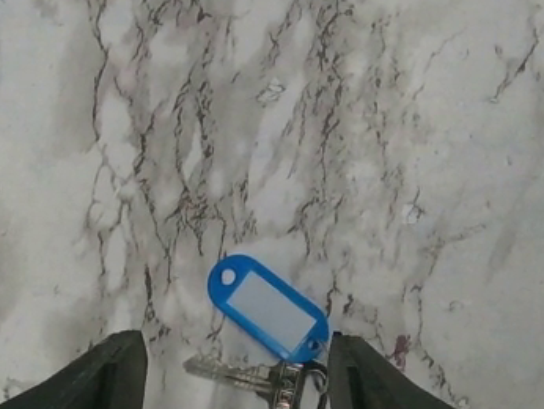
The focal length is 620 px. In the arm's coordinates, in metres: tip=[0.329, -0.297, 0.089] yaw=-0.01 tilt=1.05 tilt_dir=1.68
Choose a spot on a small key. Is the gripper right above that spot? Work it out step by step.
Small key: at (280, 383)
Going straight down, the gripper lands at: (284, 358)
Offset right in the image ≈ -0.002 m
Offset up in the image ≈ -0.009 m
Image right, in the arm's axes = (cos(yaw), sin(yaw)) = (cos(-0.01), sin(-0.01)) = (1.000, -0.010)
Image up, in the arm's axes = (-sin(yaw), cos(yaw)) = (0.010, 1.000)
Move = offset right × image right + offset up × image up = -0.002 × (1.000, -0.010) + (-0.009) × (0.010, 1.000) = (-0.002, -0.009) m
New position = tip + move = (0.329, -0.297) + (-0.002, -0.009) = (0.327, -0.306) m
Distance to move = √((-0.002)² + (-0.009)²) = 0.009 m
Lined up (within 0.02 m)? 0.009 < 0.02, so yes
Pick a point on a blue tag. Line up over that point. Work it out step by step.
Blue tag: at (249, 293)
Going straight down, the gripper lands at: (284, 358)
Offset right in the image ≈ -0.013 m
Offset up in the image ≈ 0.023 m
Image right, in the arm's axes = (cos(yaw), sin(yaw)) = (cos(-0.01), sin(-0.01)) = (1.000, -0.010)
Image up, in the arm's axes = (-sin(yaw), cos(yaw)) = (0.010, 1.000)
Move = offset right × image right + offset up × image up = -0.013 × (1.000, -0.010) + 0.023 × (0.010, 1.000) = (-0.013, 0.023) m
New position = tip + move = (0.329, -0.297) + (-0.013, 0.023) = (0.316, -0.274) m
Distance to move = √((-0.013)² + 0.023²) = 0.026 m
Lined up to begin with (within 0.02 m)? 0.026 ≥ 0.02, so no
